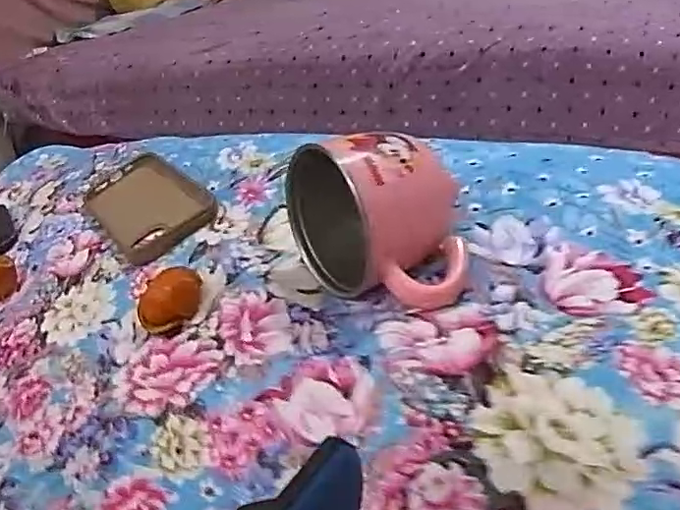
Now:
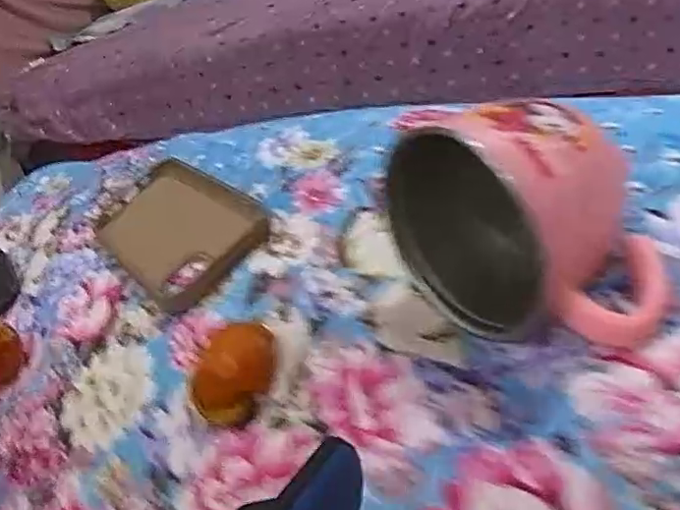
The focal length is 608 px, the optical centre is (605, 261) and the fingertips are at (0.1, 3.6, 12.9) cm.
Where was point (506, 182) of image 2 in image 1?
[352, 187]
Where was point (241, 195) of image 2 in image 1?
[199, 187]
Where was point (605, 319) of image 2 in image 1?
[413, 288]
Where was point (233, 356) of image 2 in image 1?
[170, 286]
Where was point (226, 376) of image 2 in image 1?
[162, 299]
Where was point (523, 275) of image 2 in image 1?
[359, 253]
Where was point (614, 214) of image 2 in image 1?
[444, 222]
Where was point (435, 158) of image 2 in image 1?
[314, 167]
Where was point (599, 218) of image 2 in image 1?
[426, 222]
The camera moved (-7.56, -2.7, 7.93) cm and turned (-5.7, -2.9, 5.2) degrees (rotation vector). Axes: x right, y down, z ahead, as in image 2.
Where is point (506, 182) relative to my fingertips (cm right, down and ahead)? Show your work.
Match in image 1: (352, 187)
Lens distortion: too large to triangulate
Depth by eye ≈ 17.1 cm
Right of the camera = (x - centre x) · depth / focal length = (506 - 605) · 17.1 / 608 = -2.8 cm
Down from the camera = (y - centre y) · depth / focal length = (182 - 261) · 17.1 / 608 = -2.2 cm
Offset = (right, down, depth) - fingertips = (-2.8, -2.2, 17.1) - (0.1, 3.6, 12.9) = (-2.9, -5.8, 4.2) cm
Between the fingers? no
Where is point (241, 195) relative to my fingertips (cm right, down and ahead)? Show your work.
Match in image 1: (199, 187)
Lens distortion: significant, but it mostly cancels in the depth
With the camera's turn undone = (199, 187) rotated by (5.7, 2.9, -5.2) degrees = (229, 164)
Shift in y = 164 - 195 = -31 px
Pixels from centre = 164 - 261 = -97 px
Depth = (focal length · move down - pixels from centre · move ahead) / shift = (608 · (-2.7) - (-97) · 7.93) / (-31) = (-1641.6 - (-769.21)) / (-31) = -872.39 / (-31) = 28.1 cm
Right of the camera ≈ -19.5 cm
Down from the camera ≈ -3.5 cm
Offset = (right, down, depth) - fingertips = (-19.5, -3.5, 28.1) - (0.1, 3.6, 12.9) = (-19.6, -7.1, 15.2) cm
Between the fingers? no
